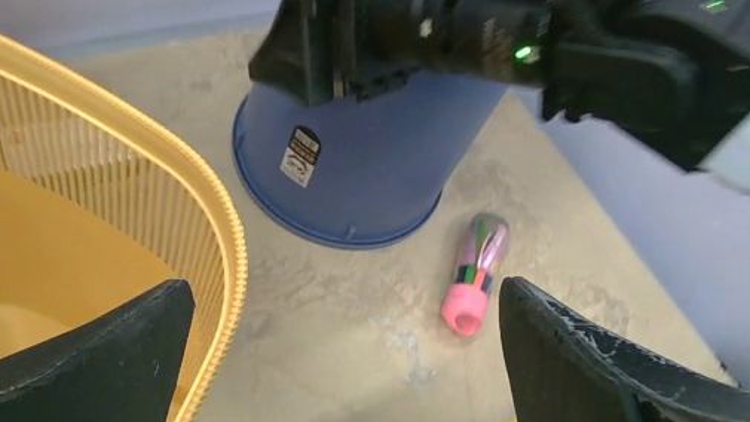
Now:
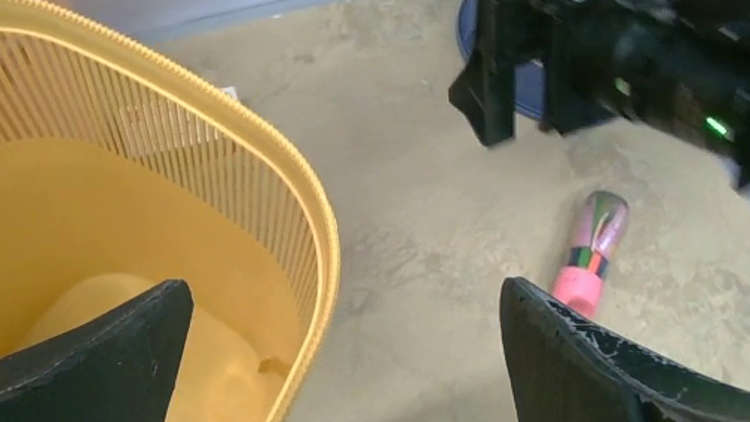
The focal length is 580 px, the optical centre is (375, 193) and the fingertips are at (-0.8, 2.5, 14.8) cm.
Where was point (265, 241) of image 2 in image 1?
[167, 261]
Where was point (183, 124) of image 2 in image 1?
[76, 146]
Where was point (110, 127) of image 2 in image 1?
out of view
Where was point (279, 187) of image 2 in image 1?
[183, 201]
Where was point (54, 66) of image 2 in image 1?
out of view
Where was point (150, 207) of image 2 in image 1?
[43, 226]
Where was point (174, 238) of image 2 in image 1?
[66, 261]
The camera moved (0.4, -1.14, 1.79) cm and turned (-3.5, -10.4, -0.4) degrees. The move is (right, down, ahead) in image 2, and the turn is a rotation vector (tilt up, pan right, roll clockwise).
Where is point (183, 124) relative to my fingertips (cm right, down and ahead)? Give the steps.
Same point in image 1: (76, 146)
Lens distortion: too large to triangulate
Estimated depth: about 26.9 cm
Right of the camera = (x - centre x) * depth / focal length = (183 - 375) * 26.9 / 580 = -8.9 cm
Down from the camera = (y - centre y) * depth / focal length = (124 - 193) * 26.9 / 580 = -3.2 cm
Offset = (right, down, depth) - fingertips = (-8.9, -3.2, 26.9) - (-0.8, 2.5, 14.8) = (-8.1, -5.7, 12.1) cm
Is that point where the fingertips would close? no
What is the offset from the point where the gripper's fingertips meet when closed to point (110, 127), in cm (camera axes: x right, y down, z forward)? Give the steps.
Same point in image 1: out of view, so can't triangulate
Estimated depth: about 30.1 cm
Right of the camera: about -13.9 cm
Down from the camera: about -3.5 cm
Offset = (right, down, depth) - fingertips = (-13.9, -3.5, 30.1) - (-0.8, 2.5, 14.8) = (-13.1, -6.0, 15.3) cm
Is that point where the fingertips would close? no
